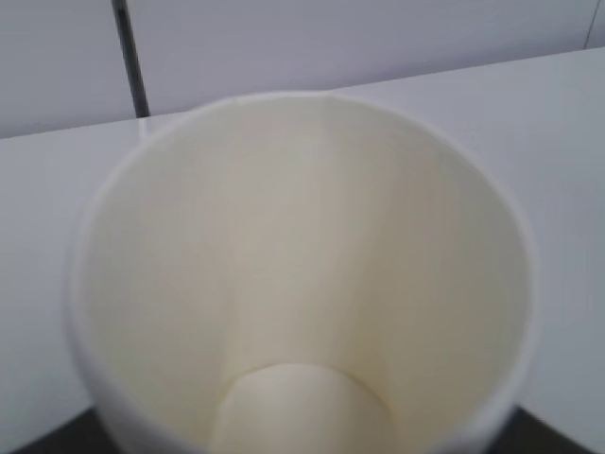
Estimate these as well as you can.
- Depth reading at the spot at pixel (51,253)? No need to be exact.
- ~18 cm
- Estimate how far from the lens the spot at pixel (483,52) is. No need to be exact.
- ~37 cm
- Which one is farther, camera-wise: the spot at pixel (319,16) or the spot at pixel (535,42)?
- the spot at pixel (535,42)
